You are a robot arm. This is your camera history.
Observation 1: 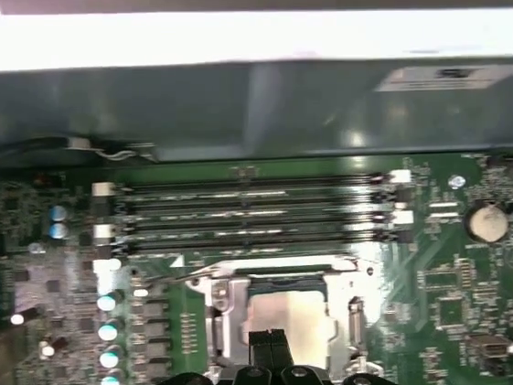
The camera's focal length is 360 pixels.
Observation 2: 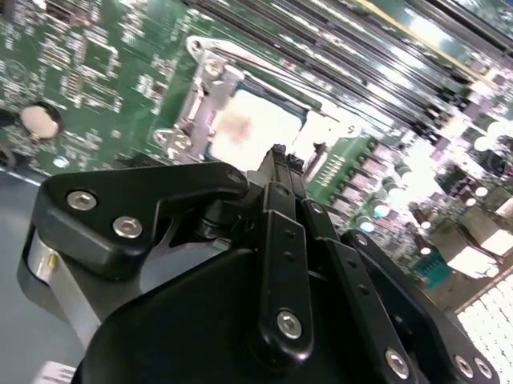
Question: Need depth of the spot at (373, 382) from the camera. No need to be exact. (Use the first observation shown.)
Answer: It's 108mm away.

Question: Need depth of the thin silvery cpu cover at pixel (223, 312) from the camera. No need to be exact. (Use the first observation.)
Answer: The thin silvery cpu cover at pixel (223, 312) sits about 185mm away.

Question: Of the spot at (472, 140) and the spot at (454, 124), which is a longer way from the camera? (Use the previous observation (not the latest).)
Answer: The spot at (472, 140) is further.

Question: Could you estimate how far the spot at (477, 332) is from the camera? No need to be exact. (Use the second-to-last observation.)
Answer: The depth is 200mm.

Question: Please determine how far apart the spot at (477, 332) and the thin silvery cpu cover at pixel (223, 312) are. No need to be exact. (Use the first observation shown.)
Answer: ~141mm

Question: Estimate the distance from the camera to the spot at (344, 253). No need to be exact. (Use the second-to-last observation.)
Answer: That's 195mm.

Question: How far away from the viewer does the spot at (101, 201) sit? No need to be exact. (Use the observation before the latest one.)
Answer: 173mm.

